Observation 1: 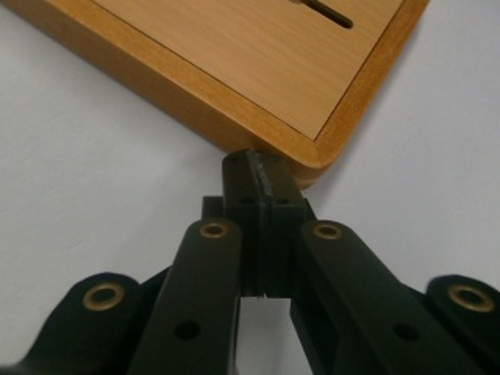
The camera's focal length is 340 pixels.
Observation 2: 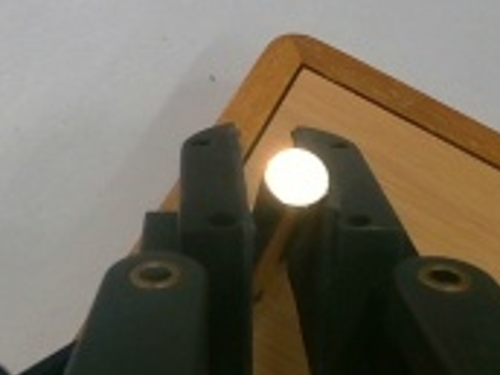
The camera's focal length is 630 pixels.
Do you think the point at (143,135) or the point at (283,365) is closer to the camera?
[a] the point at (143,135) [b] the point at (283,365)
[b] the point at (283,365)
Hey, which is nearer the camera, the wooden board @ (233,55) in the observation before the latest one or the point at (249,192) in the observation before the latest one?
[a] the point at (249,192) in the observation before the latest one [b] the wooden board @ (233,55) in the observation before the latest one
[a] the point at (249,192) in the observation before the latest one
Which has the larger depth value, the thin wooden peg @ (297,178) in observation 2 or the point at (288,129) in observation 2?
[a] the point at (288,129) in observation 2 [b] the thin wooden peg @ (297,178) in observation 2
[a] the point at (288,129) in observation 2
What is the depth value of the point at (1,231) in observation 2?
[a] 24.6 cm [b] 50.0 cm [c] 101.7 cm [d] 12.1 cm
[d] 12.1 cm
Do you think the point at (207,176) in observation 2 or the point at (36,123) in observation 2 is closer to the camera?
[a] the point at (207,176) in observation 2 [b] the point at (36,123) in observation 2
[a] the point at (207,176) in observation 2
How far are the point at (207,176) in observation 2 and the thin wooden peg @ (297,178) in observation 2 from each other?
1.3 cm
